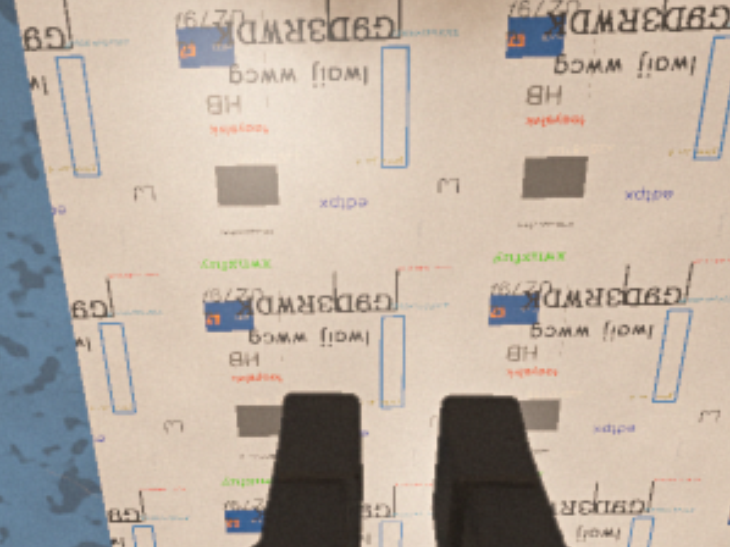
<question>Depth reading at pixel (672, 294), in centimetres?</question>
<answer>The camera is 23.1 centimeters from pixel (672, 294).</answer>
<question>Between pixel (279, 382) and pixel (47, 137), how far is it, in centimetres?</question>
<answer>It's about 8.2 centimeters.</answer>
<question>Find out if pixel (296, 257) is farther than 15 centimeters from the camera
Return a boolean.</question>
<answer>True</answer>
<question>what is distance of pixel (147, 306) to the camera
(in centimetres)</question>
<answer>About 22.7 centimeters.</answer>
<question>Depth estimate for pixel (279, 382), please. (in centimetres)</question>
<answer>24.1 centimeters from the camera.</answer>
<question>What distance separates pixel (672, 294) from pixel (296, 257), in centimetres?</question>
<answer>About 8.7 centimeters apart.</answer>
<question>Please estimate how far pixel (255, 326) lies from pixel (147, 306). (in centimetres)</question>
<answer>Looks like 2.6 centimeters.</answer>
